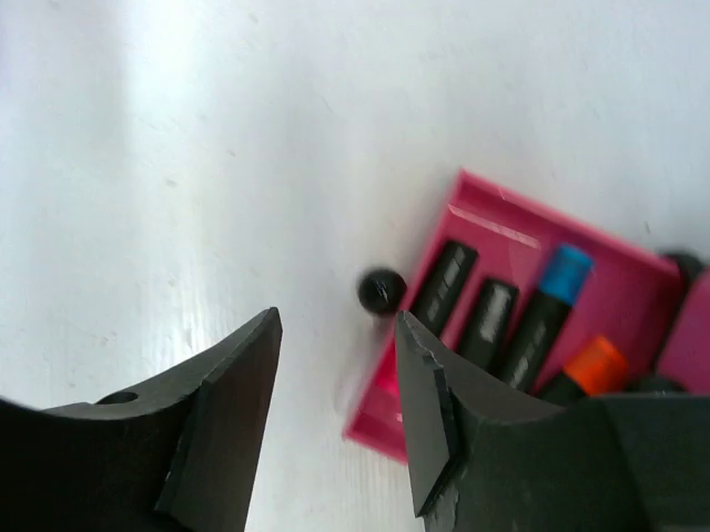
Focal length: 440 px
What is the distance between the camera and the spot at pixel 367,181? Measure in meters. The spot at pixel 367,181 sits about 0.294 m away.
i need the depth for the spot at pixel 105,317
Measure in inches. Maybe 11.0 in.
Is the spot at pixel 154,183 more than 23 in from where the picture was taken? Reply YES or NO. NO.
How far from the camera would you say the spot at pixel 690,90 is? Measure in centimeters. That's 31.1 cm.
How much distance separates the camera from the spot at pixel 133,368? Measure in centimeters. The spot at pixel 133,368 sits about 27.8 cm away.
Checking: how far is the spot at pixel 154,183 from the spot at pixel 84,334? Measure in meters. Approximately 0.108 m.
